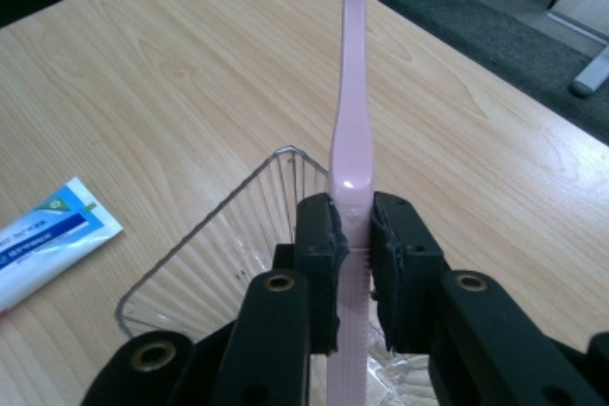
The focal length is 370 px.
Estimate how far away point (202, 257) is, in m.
0.25
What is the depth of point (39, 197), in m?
0.27
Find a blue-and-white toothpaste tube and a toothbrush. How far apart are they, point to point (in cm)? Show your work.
Blue-and-white toothpaste tube: at (61, 230), depth ≈ 23.8 cm
Toothbrush: at (352, 364), depth ≈ 10.2 cm
Offset in the image plane ≈ 17.9 cm
Depth offset = 23.8 − 10.2 = 13.6 cm
Straight-line distance = √(offset in the image plane² + depth offset²) = √(17.9² + 13.6²) = 22.5 cm
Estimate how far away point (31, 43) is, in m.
0.34
